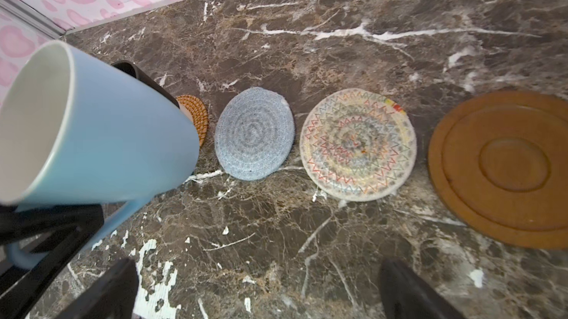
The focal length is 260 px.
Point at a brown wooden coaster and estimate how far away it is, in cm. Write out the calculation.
Location: (528, 165)
Endpoints: (527, 92), (527, 247)
Size in pixels = 247 - 92 = 155 px
Real size: about 10.8 cm
Distance = focal length * real size / size in pixels = 260 * 10.8 / 155 = 18.1 cm
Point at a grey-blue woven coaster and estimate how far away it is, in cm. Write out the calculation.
Location: (254, 131)
Endpoints: (239, 178), (269, 90)
Size in pixels = sqrt((269 - 239)^2 + (178 - 90)^2) = 93 px
Real size: about 10.4 cm
Distance = focal length * real size / size in pixels = 260 * 10.4 / 93 = 29.1 cm
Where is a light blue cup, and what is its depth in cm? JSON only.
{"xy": [93, 140], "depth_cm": 12.7}
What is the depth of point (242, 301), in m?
0.254
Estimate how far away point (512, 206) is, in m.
0.185
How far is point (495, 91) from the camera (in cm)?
21.9
